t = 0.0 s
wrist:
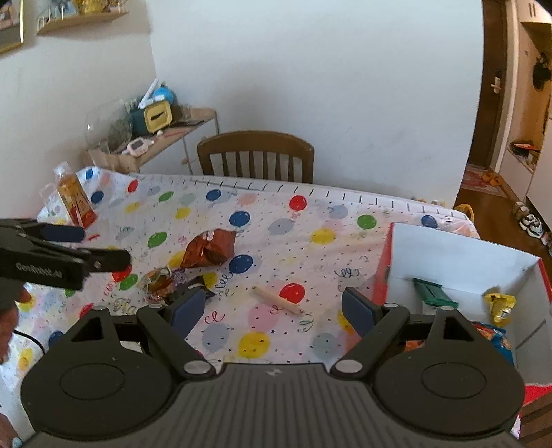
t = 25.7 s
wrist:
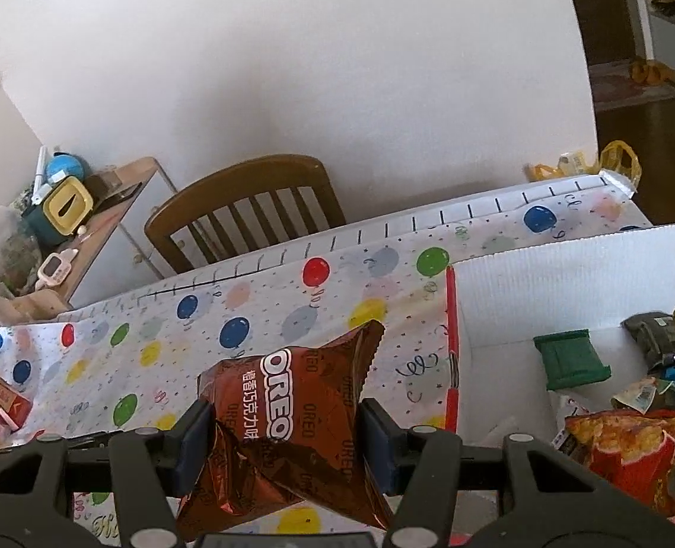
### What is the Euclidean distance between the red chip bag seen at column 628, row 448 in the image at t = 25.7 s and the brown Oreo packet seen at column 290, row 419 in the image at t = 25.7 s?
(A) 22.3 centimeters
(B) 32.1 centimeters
(A) 22.3 centimeters

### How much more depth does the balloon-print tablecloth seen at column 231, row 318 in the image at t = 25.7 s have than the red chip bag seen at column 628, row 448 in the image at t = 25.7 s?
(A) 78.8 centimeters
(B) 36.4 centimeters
(B) 36.4 centimeters

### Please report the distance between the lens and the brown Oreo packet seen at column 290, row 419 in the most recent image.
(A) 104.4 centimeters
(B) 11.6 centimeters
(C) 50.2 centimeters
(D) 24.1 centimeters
(B) 11.6 centimeters

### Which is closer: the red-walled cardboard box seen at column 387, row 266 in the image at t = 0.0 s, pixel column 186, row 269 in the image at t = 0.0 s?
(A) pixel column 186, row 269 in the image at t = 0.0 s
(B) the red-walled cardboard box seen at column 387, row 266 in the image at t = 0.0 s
(B) the red-walled cardboard box seen at column 387, row 266 in the image at t = 0.0 s

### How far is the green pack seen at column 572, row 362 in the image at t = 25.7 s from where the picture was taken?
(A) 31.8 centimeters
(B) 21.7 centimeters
(A) 31.8 centimeters

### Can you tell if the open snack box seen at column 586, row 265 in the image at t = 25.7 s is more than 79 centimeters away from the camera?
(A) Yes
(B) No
(B) No

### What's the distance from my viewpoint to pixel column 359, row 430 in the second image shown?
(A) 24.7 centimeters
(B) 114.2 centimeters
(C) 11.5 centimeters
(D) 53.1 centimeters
(C) 11.5 centimeters

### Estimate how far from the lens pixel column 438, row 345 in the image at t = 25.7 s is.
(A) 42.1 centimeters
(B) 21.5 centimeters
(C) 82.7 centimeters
(A) 42.1 centimeters

